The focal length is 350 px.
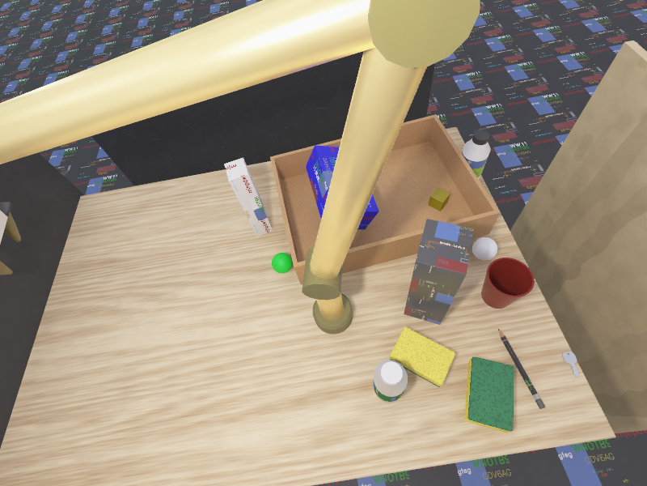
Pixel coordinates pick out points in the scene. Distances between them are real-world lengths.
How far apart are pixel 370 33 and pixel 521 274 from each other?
0.544m

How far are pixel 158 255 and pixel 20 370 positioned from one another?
0.322m

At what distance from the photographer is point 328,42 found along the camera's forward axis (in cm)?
20.2

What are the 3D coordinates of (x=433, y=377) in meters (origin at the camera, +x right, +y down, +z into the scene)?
(0.178, 0.216, 0.561)

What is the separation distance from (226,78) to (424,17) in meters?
0.124

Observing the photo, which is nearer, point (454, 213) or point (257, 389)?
point (257, 389)

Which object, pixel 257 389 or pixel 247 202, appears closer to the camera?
pixel 257 389

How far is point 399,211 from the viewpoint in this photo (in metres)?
0.767

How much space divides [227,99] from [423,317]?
0.798 m

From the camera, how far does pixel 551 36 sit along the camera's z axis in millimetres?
2098

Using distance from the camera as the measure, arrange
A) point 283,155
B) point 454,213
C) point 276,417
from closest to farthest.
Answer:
point 276,417 < point 454,213 < point 283,155

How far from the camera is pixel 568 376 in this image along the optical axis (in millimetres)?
562

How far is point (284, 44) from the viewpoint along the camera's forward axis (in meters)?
0.205

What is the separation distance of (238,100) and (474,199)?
0.702 m

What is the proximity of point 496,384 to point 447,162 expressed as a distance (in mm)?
480

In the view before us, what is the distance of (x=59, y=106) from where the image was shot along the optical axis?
254 mm

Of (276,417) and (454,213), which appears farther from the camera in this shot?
(454,213)

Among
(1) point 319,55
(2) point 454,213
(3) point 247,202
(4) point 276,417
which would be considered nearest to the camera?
(1) point 319,55

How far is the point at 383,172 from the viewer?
83.3 cm

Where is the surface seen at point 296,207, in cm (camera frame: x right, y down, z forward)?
(-6.3, -8.2, 80.7)

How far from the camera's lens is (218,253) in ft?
2.522

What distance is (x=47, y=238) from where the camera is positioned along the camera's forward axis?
0.784m

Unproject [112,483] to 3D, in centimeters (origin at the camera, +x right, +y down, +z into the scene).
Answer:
(-33.9, 38.6, 55.7)
